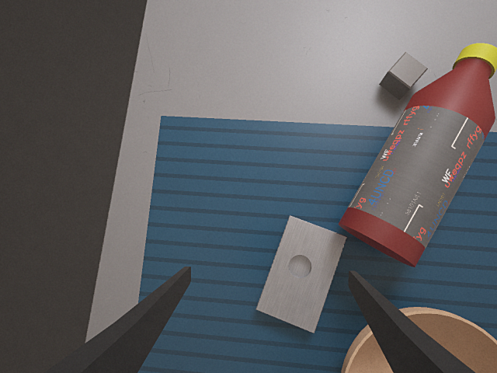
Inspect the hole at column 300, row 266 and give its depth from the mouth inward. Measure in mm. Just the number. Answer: 6
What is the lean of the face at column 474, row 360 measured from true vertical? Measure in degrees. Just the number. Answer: 42
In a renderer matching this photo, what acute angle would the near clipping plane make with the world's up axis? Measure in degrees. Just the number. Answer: 79
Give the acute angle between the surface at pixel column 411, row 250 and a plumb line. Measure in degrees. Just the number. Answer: 60
